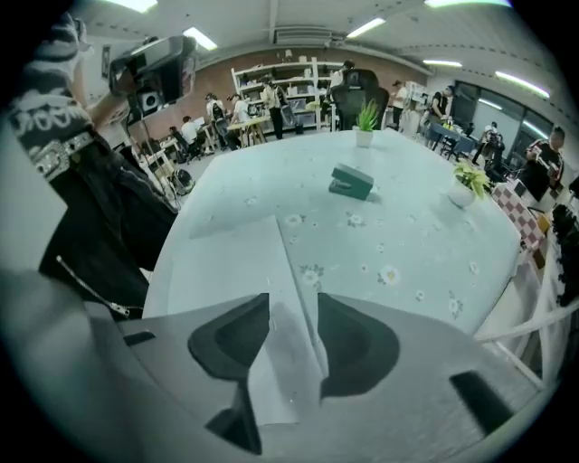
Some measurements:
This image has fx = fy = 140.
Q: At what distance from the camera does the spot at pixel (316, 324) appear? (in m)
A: 0.104 m
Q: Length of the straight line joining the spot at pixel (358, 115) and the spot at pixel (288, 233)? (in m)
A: 1.446 m
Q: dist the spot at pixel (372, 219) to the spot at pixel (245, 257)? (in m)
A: 0.171 m
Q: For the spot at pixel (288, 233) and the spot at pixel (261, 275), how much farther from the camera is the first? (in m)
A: 0.032 m
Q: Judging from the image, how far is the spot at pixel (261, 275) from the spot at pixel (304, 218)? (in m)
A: 0.092 m
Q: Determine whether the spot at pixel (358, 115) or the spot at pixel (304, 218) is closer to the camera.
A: The spot at pixel (304, 218)
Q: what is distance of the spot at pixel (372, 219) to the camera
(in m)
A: 0.168 m
